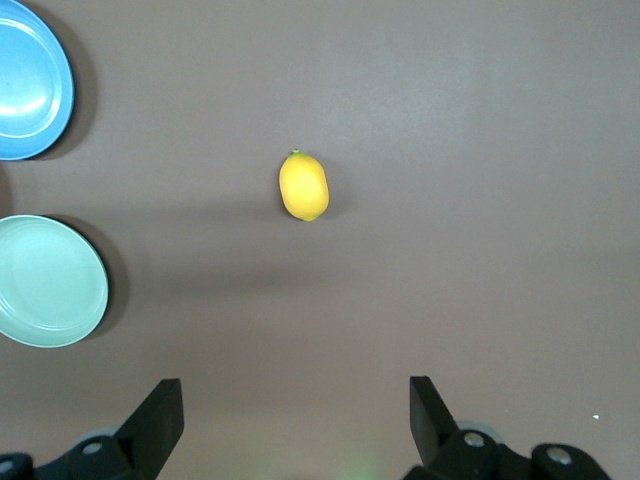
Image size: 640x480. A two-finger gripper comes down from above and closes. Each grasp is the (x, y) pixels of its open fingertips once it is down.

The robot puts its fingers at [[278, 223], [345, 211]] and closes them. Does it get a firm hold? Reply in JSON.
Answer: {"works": false, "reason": "slips"}

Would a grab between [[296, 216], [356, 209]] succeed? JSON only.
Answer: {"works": false, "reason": "finger_hits_object"}

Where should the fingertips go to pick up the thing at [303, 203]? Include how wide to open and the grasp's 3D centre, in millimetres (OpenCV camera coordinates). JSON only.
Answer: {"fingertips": [[274, 191], [334, 178]], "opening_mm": 79, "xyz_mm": [-23, -73, 500]}

